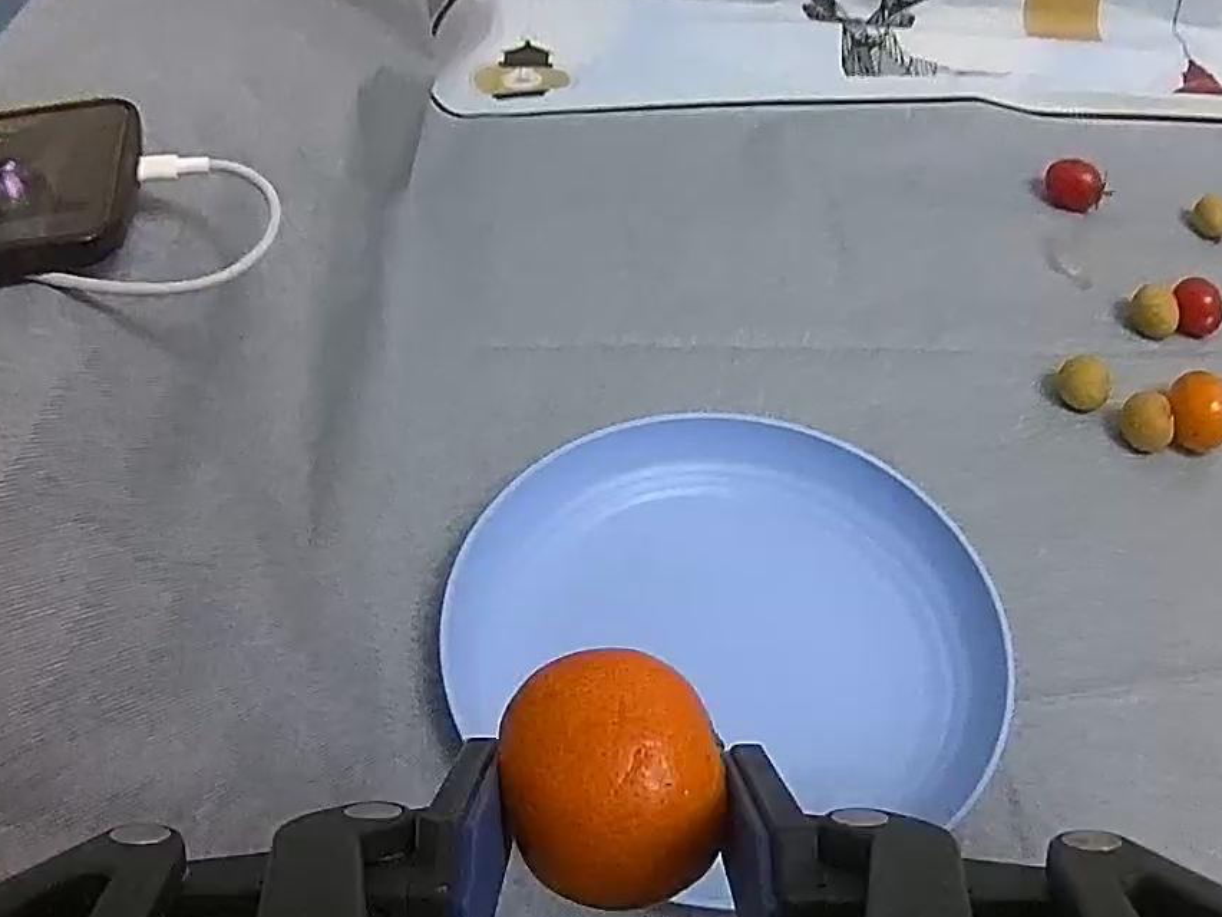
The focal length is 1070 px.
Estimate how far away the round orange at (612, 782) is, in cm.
14.1
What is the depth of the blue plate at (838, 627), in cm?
37.8
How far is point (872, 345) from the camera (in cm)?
49.0
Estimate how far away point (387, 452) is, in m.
0.416
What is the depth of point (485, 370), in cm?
46.0
